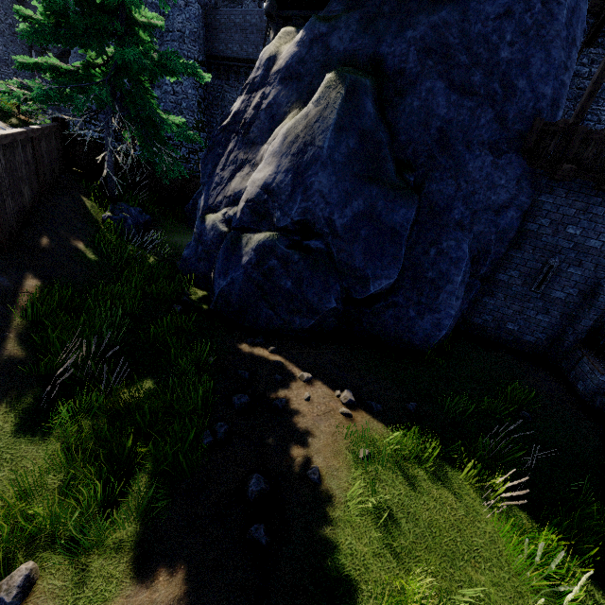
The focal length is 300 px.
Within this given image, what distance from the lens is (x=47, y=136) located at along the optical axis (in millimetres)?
8398

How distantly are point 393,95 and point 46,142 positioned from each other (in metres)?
9.40

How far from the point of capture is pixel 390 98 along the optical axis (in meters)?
7.68

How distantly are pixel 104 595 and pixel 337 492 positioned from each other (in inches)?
106

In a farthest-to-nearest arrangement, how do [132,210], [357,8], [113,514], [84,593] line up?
[132,210] > [357,8] > [113,514] > [84,593]

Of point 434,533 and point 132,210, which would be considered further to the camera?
point 132,210

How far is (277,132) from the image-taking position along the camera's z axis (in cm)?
821

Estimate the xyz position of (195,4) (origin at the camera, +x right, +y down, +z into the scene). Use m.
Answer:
(-7.05, -19.61, 19.89)

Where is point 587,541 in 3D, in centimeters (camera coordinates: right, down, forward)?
(403, 338, 428)

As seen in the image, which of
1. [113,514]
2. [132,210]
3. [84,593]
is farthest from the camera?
[132,210]

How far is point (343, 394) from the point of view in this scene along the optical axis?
568cm

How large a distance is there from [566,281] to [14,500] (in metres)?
11.8

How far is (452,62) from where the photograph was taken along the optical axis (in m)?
7.45

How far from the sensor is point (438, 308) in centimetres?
787

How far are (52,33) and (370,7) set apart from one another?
26.9 feet

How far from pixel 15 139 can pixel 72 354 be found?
16.5 ft

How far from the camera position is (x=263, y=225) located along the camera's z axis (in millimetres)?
7395

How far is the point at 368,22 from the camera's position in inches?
318

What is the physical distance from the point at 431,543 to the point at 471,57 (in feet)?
32.6

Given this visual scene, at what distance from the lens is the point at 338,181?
22.7 ft

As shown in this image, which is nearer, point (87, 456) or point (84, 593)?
point (84, 593)

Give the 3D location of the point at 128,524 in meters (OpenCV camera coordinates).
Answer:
(-1.98, 2.51, 3.43)

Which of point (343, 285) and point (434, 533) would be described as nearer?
point (434, 533)
